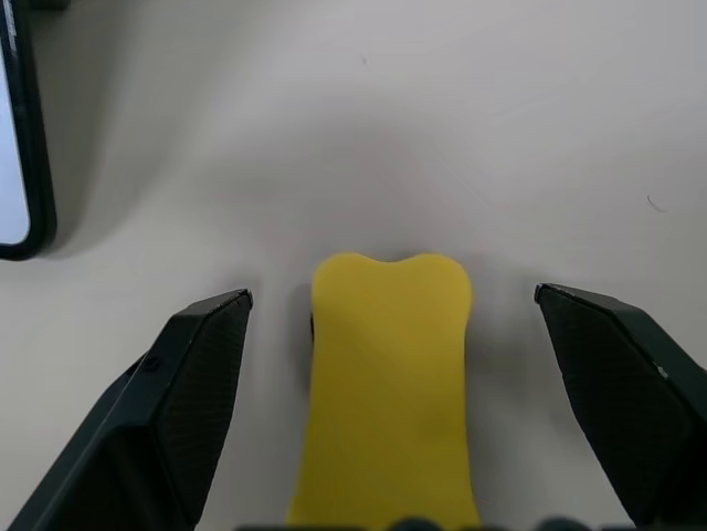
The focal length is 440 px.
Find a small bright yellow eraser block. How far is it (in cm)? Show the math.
Pixel: (387, 453)
Endpoints: (310, 390), (464, 393)
Apparent span = √((464 - 310)² + (393 - 390)²) = 154 px
Real span ≈ 3.2 cm
Distance from the camera = focal length · real span / apparent span = 440 · 3.2 / 154 = 9.1 cm
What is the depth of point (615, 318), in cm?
7.5
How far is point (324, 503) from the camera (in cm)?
8.1
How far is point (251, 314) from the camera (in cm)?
12.2
